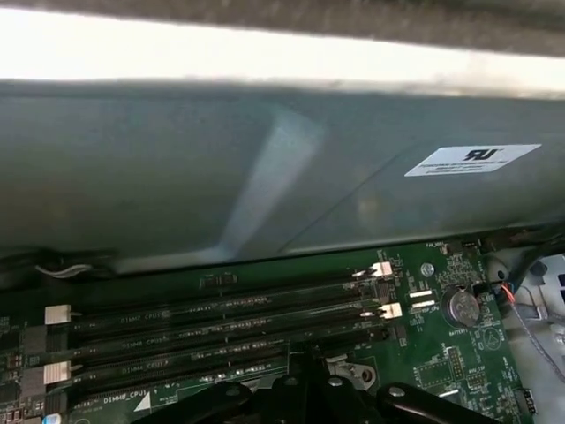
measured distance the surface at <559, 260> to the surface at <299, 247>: 19.1 centimeters
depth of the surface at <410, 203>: 11.6 centimeters
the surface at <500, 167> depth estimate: 9.6 centimeters
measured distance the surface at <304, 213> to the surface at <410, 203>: 3.7 centimeters
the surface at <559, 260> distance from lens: 23.2 centimeters
